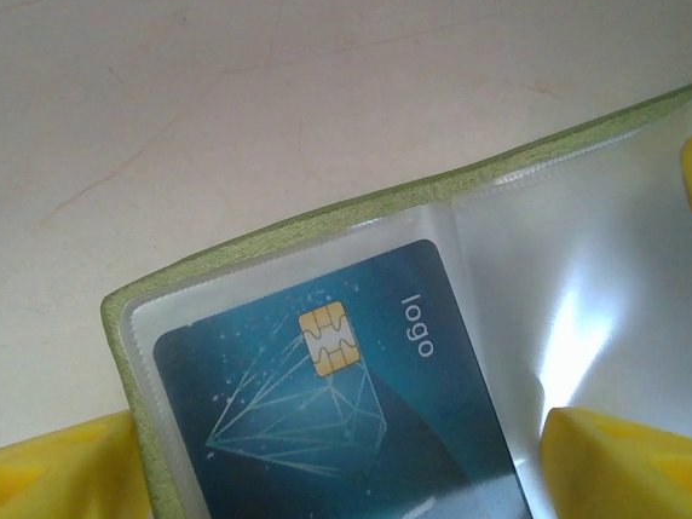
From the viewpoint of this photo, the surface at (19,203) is 108 millimetres away.
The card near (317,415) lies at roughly 83 millimetres from the camera.
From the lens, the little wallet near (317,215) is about 104 millimetres away.
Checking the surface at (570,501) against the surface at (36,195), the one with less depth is the surface at (570,501).
